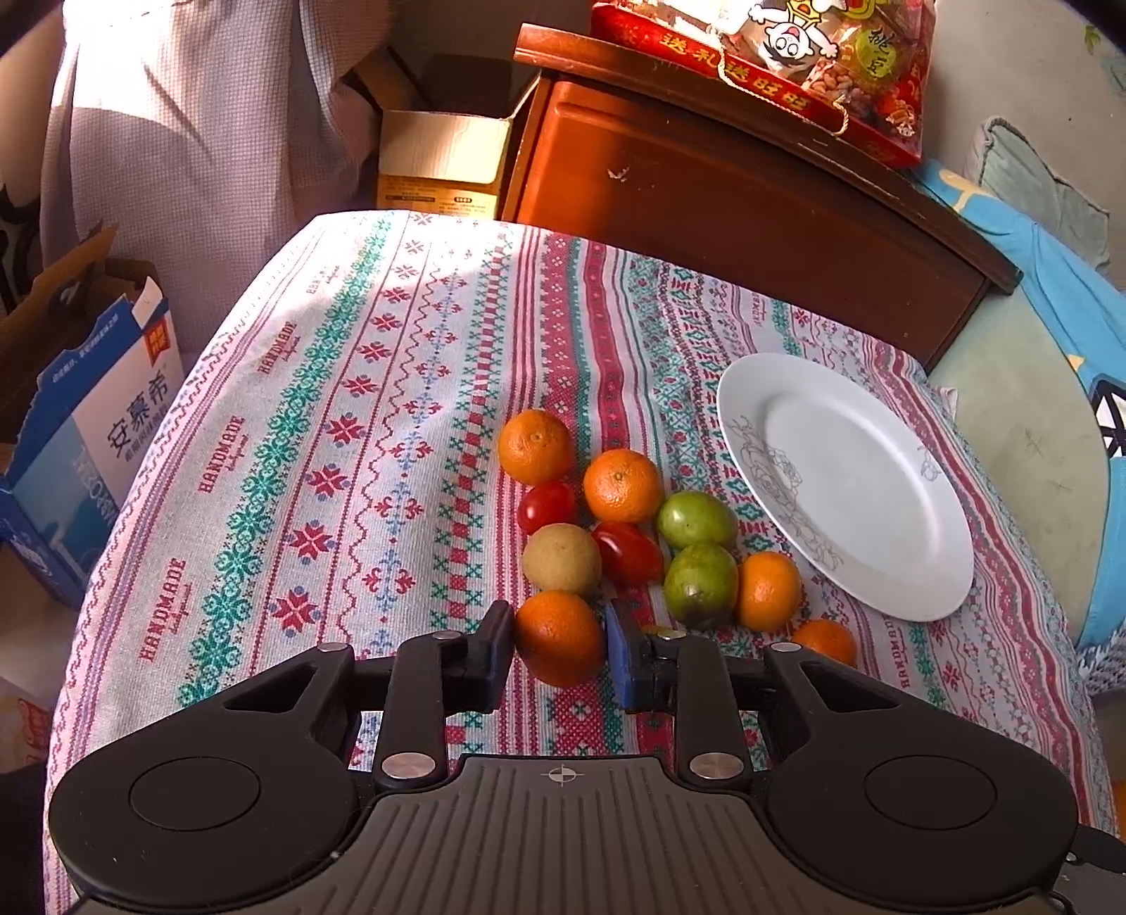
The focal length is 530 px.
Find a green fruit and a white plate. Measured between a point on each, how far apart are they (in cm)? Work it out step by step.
Green fruit: pixel (701, 583), depth ≈ 18.7 cm
White plate: pixel (850, 484), depth ≈ 28.6 cm
Gap in the image plane ≈ 12.8 cm
Depth gap = 28.6 - 18.7 = 9.9 cm
Straight-line distance = √(gap in the image plane² + depth gap²) = √(12.8² + 9.9²) = 16.2 cm
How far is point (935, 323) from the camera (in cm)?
41.2
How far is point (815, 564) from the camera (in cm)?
22.0
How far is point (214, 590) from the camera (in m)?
0.152
